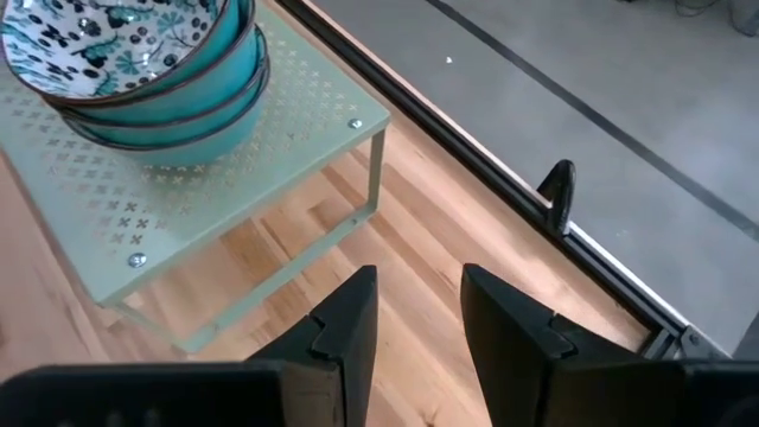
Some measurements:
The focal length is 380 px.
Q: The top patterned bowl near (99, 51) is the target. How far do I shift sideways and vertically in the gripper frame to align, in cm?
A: Move the gripper 17.5 cm to the left and 6.7 cm up.
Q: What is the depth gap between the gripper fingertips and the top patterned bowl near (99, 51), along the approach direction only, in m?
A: 0.140 m ahead.
